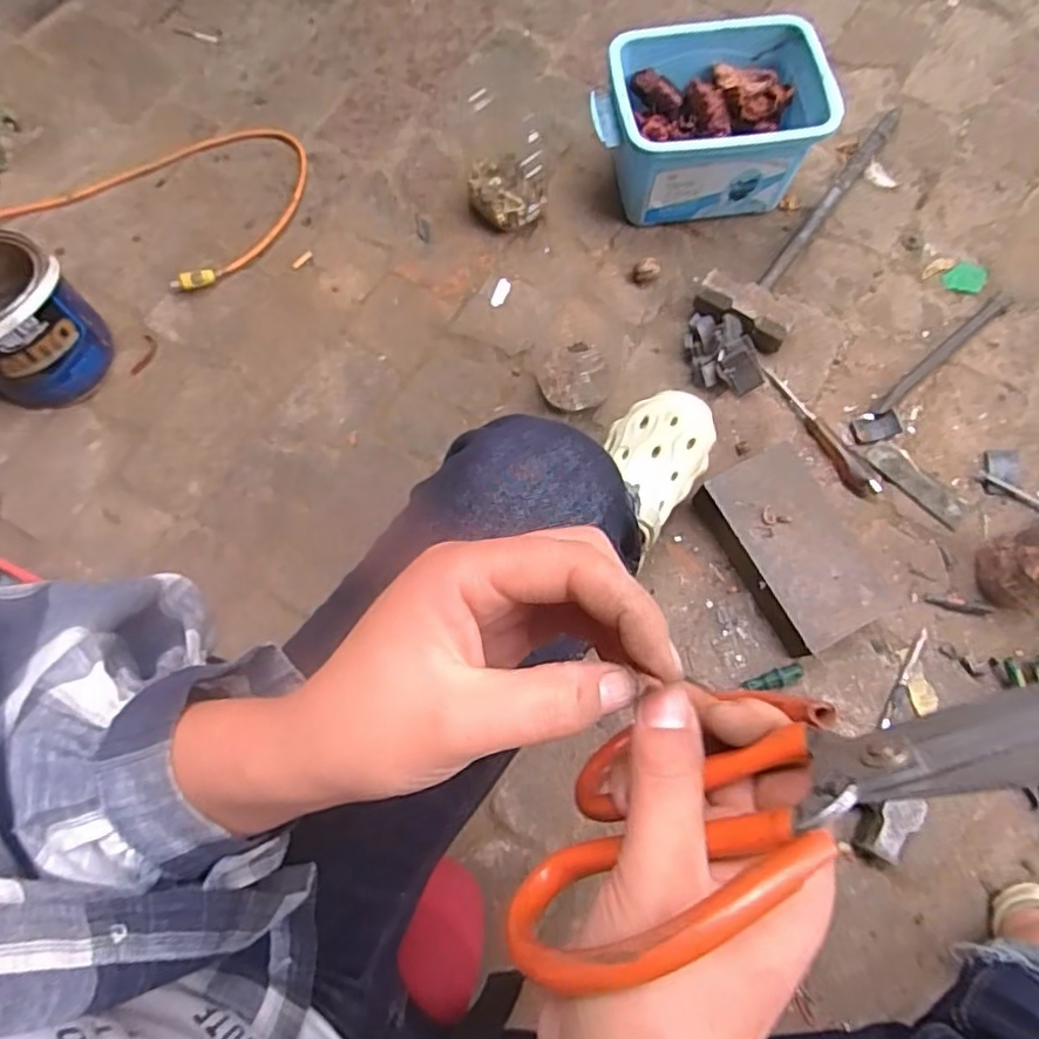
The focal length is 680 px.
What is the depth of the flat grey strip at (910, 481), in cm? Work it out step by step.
Edge pixels: (859, 447), (957, 528)
Physical size parallel to the image plane ≈ 15.0 cm
Size in pixels = √((957 − 859)² + (528 − 447)²) = 127 px
Distance from the camera = focal length × physical size / size in pixels = 680 × 15.0 / 127 = 80.3 cm
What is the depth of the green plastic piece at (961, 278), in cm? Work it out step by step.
Edge pixels: (940, 278), (988, 278)
Physical size parallel to the image plane ≈ 6.1 cm
Size in pixels = 988 − 940 = 48 px
Distance from the camera = focal length × physical size / size in pixels = 680 × 6.1 / 48 = 86.4 cm
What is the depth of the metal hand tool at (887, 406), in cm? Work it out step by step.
Edge pixels: (853, 442), (1010, 303)
Physical size parallel to the image plane ≈ 25.5 cm
Size in pixels = √((1010 − 853)² + (442 − 303)²) = 210 px
Distance from the camera = focal length × physical size / size in pixels = 680 × 25.5 / 210 = 82.6 cm
